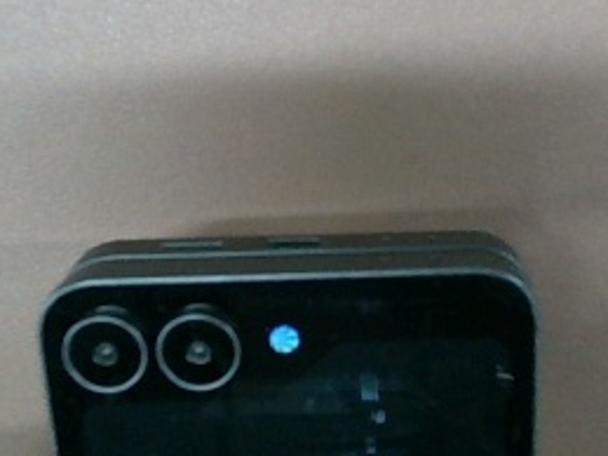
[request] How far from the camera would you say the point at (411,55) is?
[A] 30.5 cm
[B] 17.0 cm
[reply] [B] 17.0 cm
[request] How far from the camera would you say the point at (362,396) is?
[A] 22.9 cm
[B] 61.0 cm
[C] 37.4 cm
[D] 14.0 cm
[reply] [D] 14.0 cm
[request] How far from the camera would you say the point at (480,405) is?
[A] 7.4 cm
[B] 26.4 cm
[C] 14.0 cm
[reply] [C] 14.0 cm
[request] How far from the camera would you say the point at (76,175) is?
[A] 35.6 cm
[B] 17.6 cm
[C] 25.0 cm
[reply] [B] 17.6 cm
